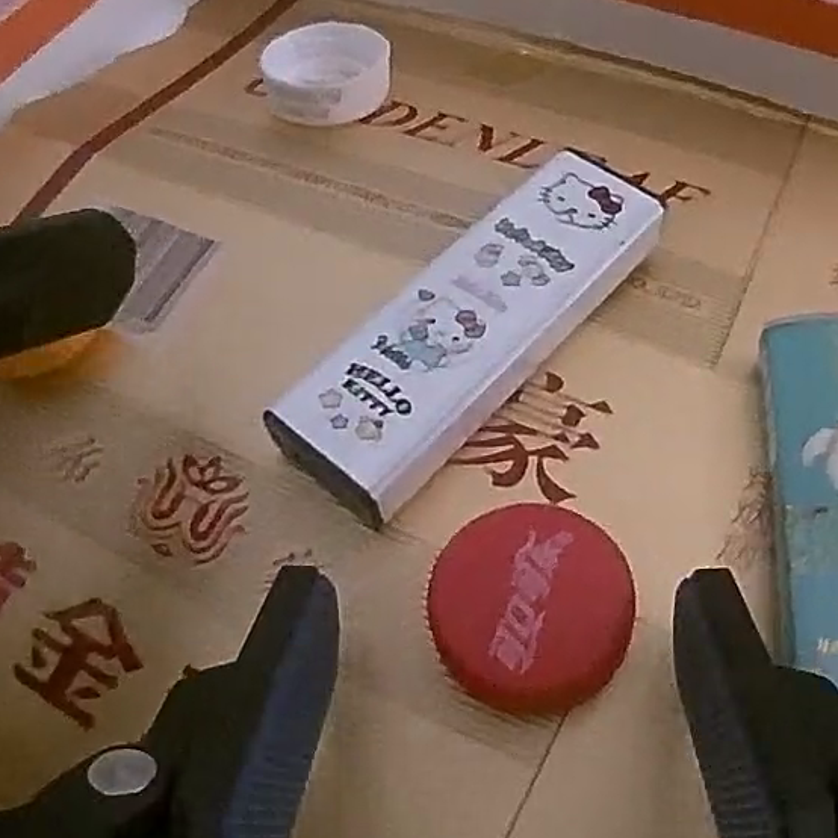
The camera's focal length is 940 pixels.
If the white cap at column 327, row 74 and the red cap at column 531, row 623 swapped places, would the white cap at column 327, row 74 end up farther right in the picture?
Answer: yes
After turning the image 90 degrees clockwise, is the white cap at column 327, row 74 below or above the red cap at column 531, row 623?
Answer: above
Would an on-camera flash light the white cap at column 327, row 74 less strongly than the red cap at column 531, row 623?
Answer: yes
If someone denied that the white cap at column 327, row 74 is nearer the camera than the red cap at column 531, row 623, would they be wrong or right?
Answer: right
